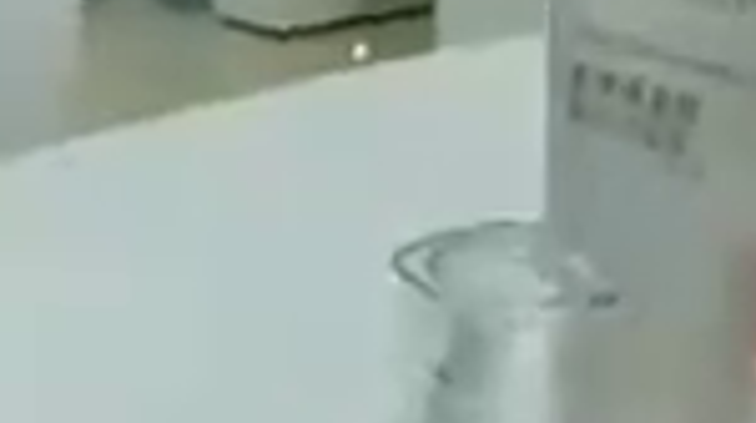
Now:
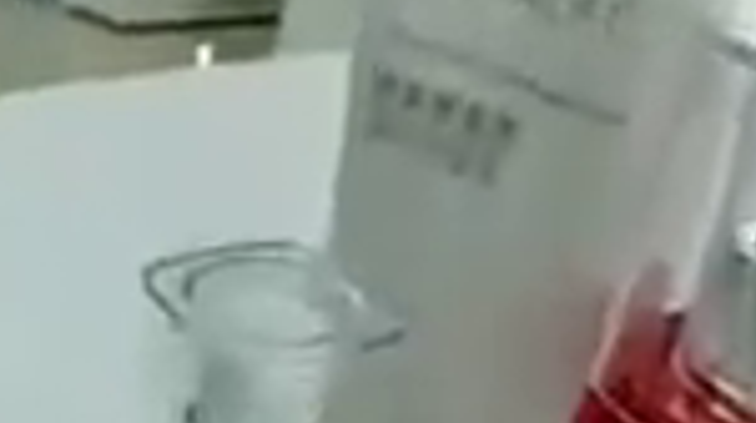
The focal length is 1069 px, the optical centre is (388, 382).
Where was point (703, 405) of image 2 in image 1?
out of view
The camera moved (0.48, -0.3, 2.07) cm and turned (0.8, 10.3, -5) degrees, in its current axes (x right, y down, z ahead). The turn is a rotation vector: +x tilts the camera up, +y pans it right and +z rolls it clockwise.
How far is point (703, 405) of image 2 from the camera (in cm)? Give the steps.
In image 1: out of view, so can't triangulate
Depth ≈ 10.2 cm
